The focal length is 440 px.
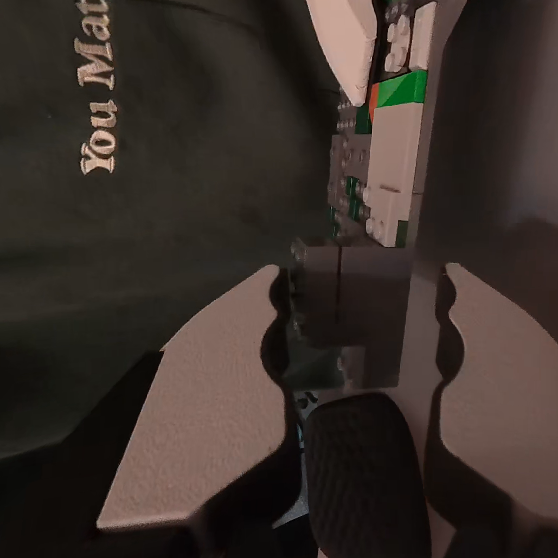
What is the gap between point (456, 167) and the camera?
22.2cm

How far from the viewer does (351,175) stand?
0.550 ft

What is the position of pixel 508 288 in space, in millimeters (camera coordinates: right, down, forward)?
(108, 4, 184)

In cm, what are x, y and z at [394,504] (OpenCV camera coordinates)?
(7.3, 13.8, 25.2)

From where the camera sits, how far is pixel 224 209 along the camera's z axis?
0.902 feet

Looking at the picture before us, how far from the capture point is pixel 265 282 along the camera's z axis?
0.118 m

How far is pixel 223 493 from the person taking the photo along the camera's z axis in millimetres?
66

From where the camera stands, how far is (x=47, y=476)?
75 millimetres

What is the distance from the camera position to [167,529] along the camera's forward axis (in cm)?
6.4

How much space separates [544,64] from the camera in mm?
167

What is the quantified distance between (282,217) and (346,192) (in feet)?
0.367

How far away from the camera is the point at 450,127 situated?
0.227 m

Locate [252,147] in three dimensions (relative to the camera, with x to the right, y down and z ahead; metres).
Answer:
(-0.010, -0.077, 0.268)
